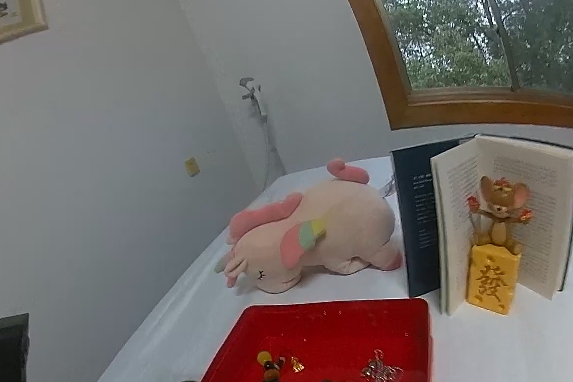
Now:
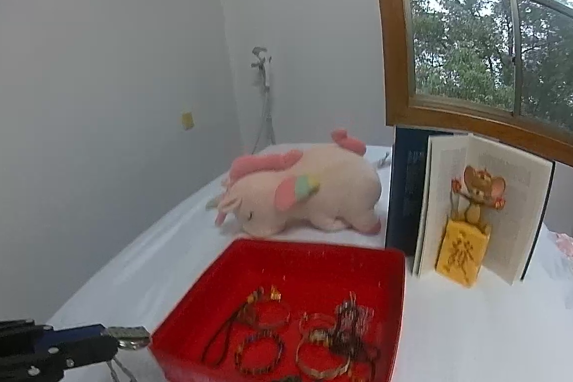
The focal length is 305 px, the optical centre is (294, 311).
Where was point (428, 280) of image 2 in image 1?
[459, 315]
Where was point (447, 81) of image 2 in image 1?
[440, 69]
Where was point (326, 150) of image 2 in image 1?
[326, 187]
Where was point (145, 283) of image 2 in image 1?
[169, 358]
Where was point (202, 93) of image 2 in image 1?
[201, 136]
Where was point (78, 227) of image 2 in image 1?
[103, 294]
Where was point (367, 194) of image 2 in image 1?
[379, 227]
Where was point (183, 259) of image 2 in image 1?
[203, 327]
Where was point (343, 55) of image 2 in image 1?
[330, 68]
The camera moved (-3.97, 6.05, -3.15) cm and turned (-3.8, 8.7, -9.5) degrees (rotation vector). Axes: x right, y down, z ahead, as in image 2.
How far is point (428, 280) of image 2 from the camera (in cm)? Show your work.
Match in image 1: (459, 315)
Lens distortion: too large to triangulate
Estimated depth ≈ 43.0 cm
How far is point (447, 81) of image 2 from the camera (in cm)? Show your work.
Match in image 1: (440, 69)
Lens distortion: too large to triangulate
Estimated depth ≈ 125.3 cm
